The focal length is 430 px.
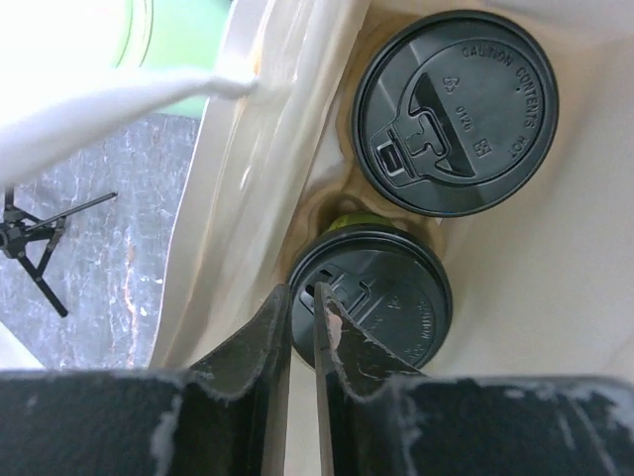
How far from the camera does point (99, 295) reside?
19.92 inches

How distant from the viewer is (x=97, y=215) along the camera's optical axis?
1.602ft

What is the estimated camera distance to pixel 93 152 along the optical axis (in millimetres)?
475

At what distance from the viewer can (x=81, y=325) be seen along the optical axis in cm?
52.8

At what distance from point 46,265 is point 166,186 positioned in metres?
0.201

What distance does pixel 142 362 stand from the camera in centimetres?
49.3

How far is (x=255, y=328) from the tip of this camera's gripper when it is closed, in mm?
50

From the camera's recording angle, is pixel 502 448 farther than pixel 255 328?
No

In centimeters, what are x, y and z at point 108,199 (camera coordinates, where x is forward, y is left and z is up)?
(47.7, 23.7, 4.3)

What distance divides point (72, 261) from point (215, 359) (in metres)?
0.518

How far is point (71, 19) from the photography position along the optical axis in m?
0.243

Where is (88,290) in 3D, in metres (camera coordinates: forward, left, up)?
(0.512, 0.279, -0.064)

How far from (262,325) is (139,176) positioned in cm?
40.4

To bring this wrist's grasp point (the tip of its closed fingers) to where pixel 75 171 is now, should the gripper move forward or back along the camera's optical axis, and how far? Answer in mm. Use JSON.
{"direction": "forward", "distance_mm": 343}

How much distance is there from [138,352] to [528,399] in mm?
528

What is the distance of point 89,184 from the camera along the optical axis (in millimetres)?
486

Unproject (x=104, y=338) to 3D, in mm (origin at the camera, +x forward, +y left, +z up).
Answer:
(514, 260, -123)

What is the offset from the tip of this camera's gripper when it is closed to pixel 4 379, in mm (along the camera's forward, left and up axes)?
(-117, 19, 8)

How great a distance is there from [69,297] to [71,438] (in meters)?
0.583

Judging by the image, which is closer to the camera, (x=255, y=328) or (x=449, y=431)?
(x=449, y=431)

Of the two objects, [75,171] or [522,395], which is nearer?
[522,395]

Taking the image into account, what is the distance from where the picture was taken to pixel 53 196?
1.685 feet

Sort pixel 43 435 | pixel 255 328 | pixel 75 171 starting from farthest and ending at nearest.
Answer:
pixel 75 171 > pixel 255 328 > pixel 43 435

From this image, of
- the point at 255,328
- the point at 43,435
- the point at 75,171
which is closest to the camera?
the point at 43,435

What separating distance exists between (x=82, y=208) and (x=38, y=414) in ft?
1.735

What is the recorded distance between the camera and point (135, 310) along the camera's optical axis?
486mm

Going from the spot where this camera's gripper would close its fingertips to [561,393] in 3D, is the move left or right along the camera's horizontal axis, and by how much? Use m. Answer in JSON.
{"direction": "right", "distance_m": 0.024}
